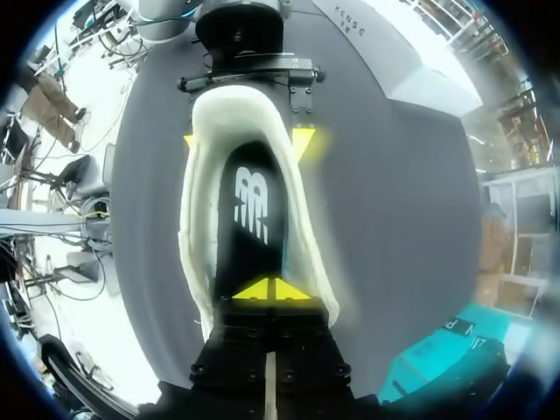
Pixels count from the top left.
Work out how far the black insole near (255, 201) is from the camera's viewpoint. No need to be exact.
14 cm

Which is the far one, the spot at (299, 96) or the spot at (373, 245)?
The spot at (373, 245)

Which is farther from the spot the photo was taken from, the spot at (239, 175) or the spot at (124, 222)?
The spot at (124, 222)

